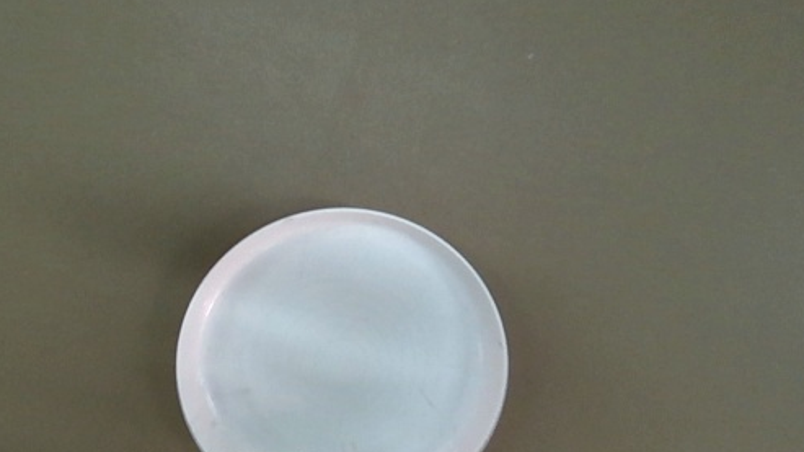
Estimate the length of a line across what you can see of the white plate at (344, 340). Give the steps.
Physical span ≈ 18.3 cm
Edge pixels: (187, 308), (506, 383)
Span in pixels = √((506 - 187)² + (383 - 308)²) = 328 px
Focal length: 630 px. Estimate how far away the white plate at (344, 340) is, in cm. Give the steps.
Depth = focal length × physical span / span in pixels = 630 × 18.3 / 328 = 35.1 cm
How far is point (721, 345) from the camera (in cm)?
36.4
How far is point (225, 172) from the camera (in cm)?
34.7
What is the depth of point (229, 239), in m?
0.356
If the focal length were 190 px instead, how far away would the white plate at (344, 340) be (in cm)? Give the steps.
Depth = focal length × physical span / span in pixels = 190 × 18.3 / 328 = 10.6 cm
